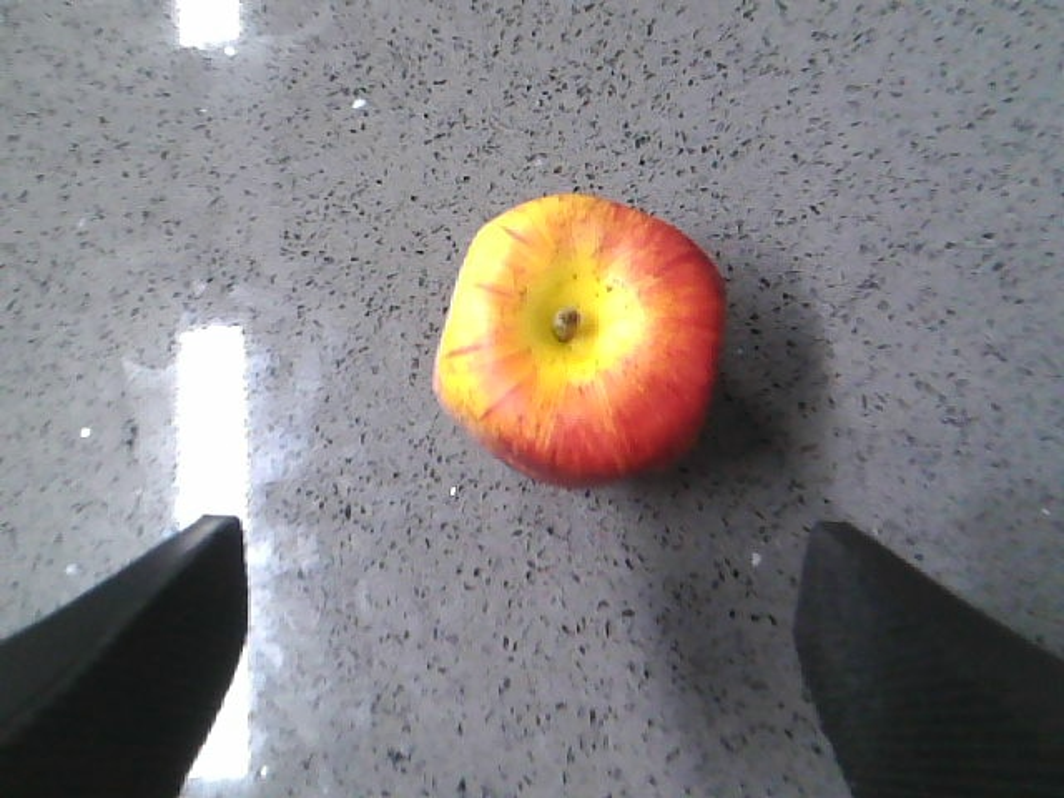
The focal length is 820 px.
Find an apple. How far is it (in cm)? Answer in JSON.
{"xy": [577, 356], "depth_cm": 17.7}
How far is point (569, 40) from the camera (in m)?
0.266
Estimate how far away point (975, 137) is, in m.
0.243
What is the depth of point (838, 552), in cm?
10.6
